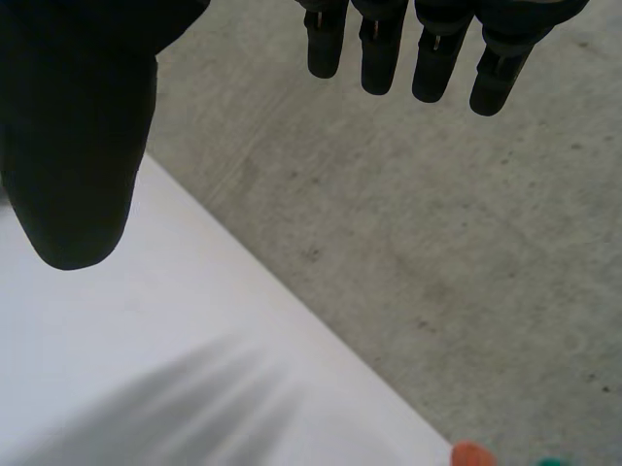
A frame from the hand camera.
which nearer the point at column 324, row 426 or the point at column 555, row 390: The point at column 324, row 426
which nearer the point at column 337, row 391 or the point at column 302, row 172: The point at column 337, row 391
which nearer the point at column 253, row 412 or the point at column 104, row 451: The point at column 104, row 451
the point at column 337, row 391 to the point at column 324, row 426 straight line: 9 cm
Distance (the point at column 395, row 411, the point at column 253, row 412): 29 cm
